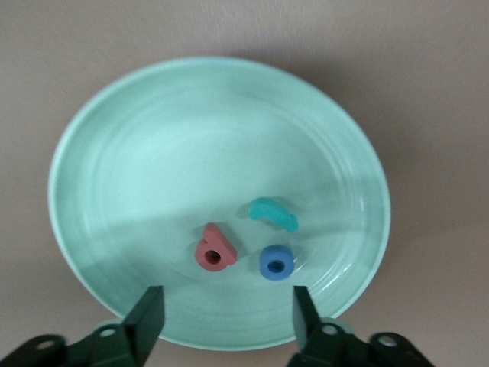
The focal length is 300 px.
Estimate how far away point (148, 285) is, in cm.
21.0
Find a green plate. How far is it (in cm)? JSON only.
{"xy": [169, 153], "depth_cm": 17.6}
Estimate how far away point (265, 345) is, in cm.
21.2
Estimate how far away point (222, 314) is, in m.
0.219
